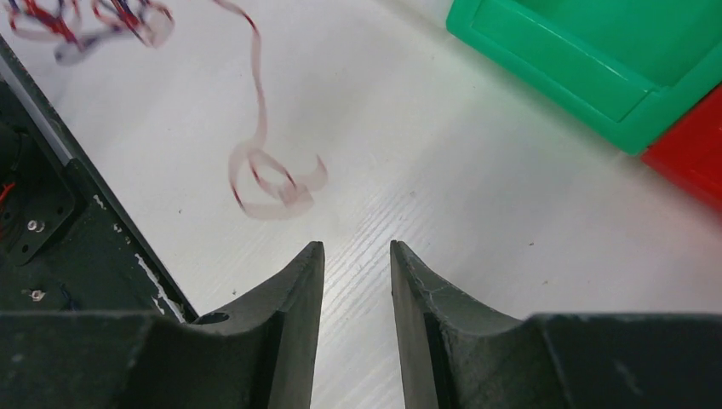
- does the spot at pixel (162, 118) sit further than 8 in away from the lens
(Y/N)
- Y.
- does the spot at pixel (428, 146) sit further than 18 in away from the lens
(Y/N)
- N.
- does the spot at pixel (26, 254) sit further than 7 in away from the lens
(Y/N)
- Y.
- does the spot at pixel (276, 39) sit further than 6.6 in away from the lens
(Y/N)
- Y.
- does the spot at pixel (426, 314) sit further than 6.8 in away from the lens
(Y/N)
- N.
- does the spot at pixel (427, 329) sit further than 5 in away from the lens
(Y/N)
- N.
